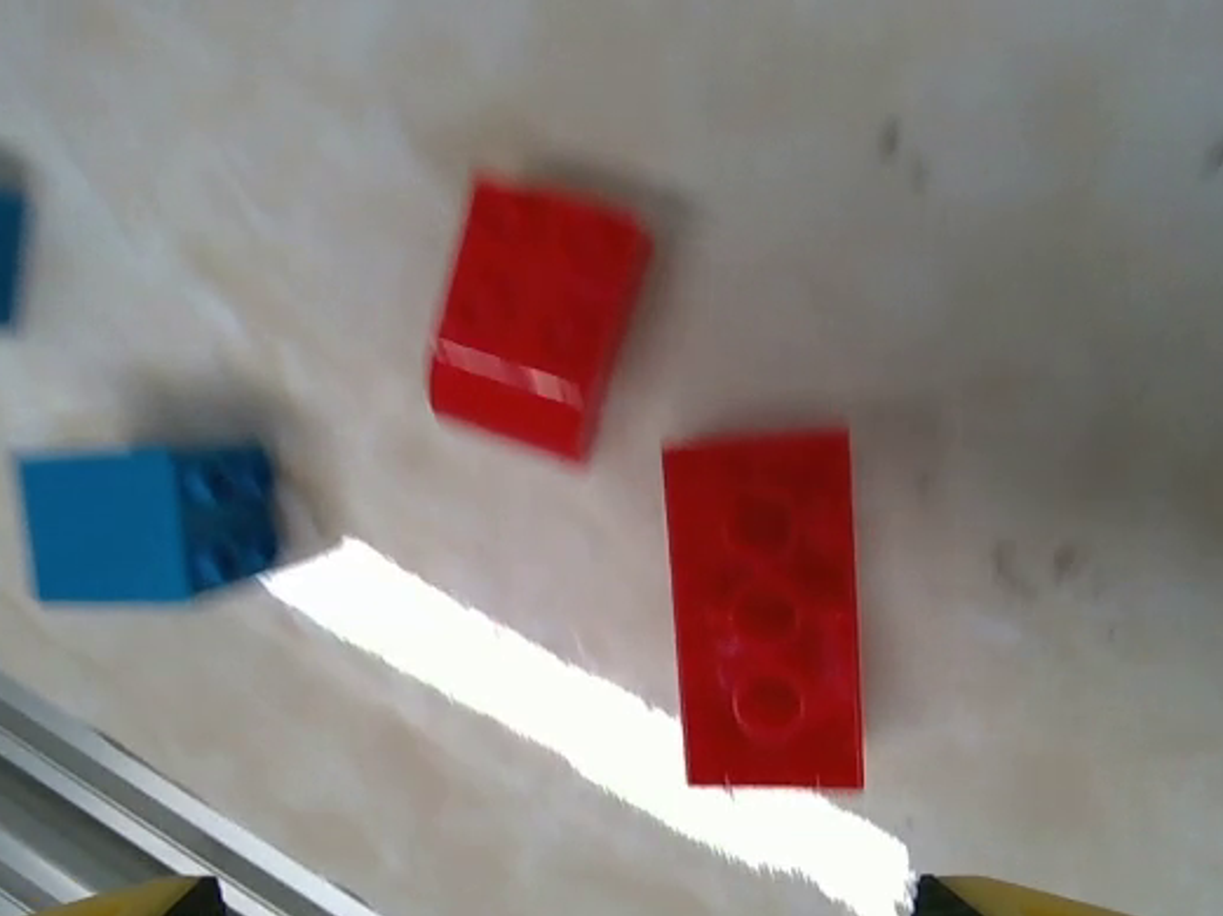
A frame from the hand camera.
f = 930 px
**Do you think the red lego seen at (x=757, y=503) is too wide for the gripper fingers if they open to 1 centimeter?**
yes

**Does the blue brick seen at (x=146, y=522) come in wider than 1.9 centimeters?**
yes

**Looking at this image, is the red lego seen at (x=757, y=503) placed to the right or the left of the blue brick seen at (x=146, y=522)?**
right

